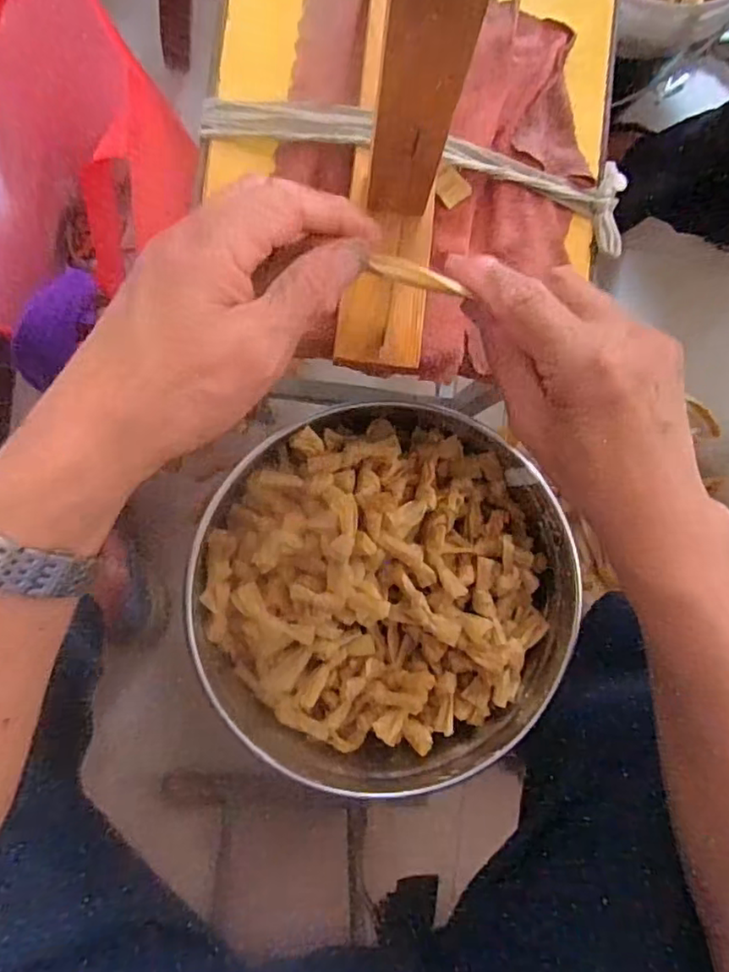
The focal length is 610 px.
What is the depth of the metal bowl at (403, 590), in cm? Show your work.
Opposite edges: (184, 600), (582, 600)
Physical size ≈ 31.5 cm
Apparent size = 582 - 184 = 398 px
Depth = focal length × physical size / apparent size = 610 × 31.5 / 398 = 48.3 cm
